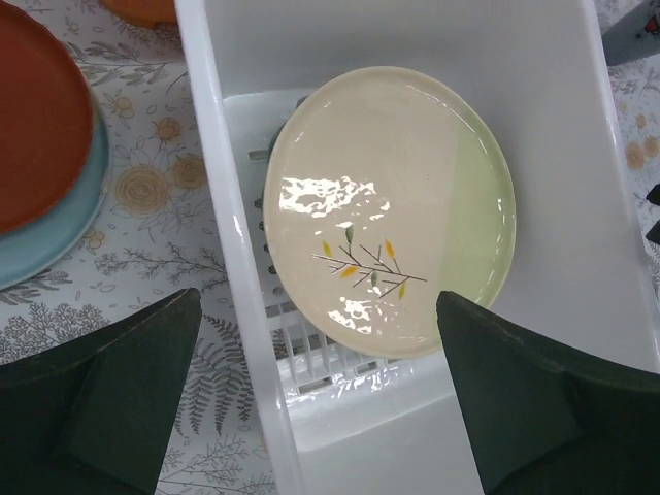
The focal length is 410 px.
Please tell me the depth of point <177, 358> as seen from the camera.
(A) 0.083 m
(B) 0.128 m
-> (B) 0.128 m
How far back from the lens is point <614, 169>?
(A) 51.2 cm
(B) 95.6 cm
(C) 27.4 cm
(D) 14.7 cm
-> (C) 27.4 cm
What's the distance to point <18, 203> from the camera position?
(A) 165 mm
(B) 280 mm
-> (B) 280 mm
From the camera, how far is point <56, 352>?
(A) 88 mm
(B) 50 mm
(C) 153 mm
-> (A) 88 mm
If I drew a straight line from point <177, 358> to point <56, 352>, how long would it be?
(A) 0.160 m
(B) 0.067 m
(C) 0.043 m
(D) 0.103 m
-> (C) 0.043 m
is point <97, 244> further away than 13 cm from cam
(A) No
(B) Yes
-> (B) Yes
